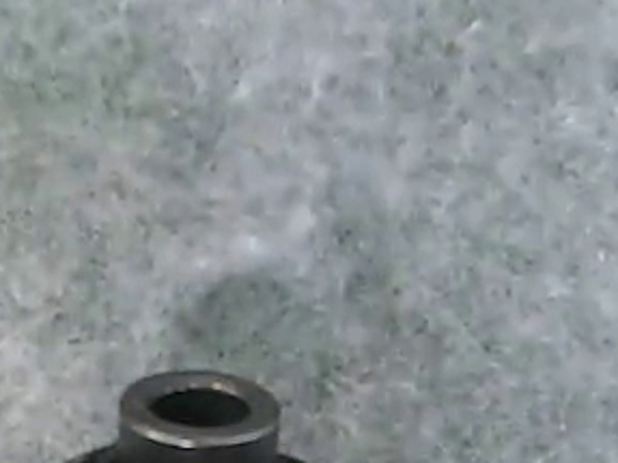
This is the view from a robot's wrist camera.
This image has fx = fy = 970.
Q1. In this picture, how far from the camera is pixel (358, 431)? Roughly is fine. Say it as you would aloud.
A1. Fifteen centimetres.

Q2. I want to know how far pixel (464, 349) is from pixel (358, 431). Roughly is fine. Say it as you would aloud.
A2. Two centimetres.

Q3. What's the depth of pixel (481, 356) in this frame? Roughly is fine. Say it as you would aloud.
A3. Fifteen centimetres.

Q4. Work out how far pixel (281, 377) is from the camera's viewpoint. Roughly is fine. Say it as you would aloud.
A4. Fifteen centimetres.

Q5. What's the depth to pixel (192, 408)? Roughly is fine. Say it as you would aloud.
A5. Twelve centimetres.

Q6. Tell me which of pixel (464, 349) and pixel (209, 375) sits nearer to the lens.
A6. Pixel (209, 375).

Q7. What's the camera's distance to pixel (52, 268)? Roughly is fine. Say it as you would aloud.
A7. Fourteen centimetres.

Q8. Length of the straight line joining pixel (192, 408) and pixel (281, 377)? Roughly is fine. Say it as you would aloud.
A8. Three centimetres.

